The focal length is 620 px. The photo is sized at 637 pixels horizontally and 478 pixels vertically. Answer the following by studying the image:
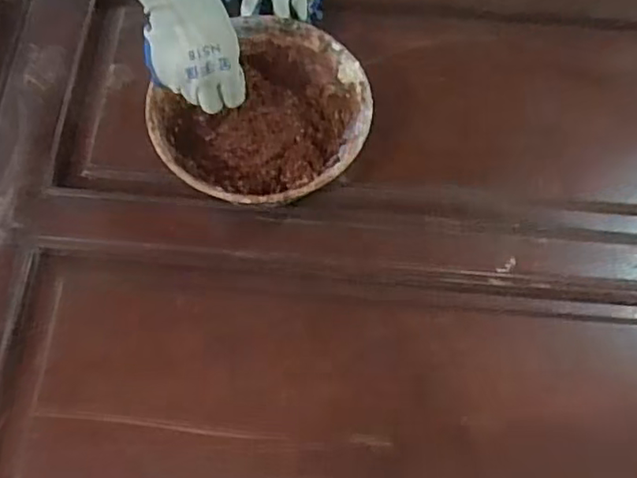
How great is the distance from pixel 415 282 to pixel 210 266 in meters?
0.206

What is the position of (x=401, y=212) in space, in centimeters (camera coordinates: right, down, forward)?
(8.5, -2.8, 63.9)

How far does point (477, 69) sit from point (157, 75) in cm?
36.4

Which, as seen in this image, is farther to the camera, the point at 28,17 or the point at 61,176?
the point at 28,17

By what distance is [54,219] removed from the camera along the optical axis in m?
0.613

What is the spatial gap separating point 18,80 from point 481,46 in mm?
527

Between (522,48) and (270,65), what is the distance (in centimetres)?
29.2

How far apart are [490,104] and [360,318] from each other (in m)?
0.292

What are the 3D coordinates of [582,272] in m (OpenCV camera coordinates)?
(0.259, 0.033, 0.621)

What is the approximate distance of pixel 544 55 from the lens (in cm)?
72.0

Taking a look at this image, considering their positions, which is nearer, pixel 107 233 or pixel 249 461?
pixel 249 461

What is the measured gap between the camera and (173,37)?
1.752ft

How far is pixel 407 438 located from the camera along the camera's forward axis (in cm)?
55.6

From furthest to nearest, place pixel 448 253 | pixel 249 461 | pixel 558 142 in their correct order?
pixel 558 142 > pixel 448 253 > pixel 249 461

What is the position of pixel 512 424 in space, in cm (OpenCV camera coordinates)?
(17.3, 16.7, 56.4)

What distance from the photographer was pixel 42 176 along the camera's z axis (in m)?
0.629

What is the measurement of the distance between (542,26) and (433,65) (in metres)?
0.147

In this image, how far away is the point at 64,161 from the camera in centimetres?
64.1

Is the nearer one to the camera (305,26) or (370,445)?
(370,445)

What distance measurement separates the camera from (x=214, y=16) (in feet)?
1.748

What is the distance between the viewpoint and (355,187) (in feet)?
2.148

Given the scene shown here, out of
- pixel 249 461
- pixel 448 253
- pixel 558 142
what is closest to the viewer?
pixel 249 461

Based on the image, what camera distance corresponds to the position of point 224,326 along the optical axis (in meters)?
0.596
